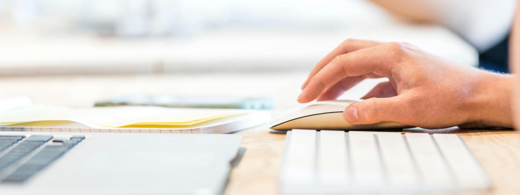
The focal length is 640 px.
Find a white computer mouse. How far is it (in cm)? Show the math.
Location: (324, 118)
Edge pixels: (271, 121), (410, 126)
Apparent size = √((410 − 271)² + (126 − 121)²) = 139 px
True size ≈ 10.8 cm
Distance = focal length × true size / apparent size = 640 × 10.8 / 139 = 49.7 cm
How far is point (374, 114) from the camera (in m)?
0.47
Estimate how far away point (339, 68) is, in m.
0.52
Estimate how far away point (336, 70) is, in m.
0.52
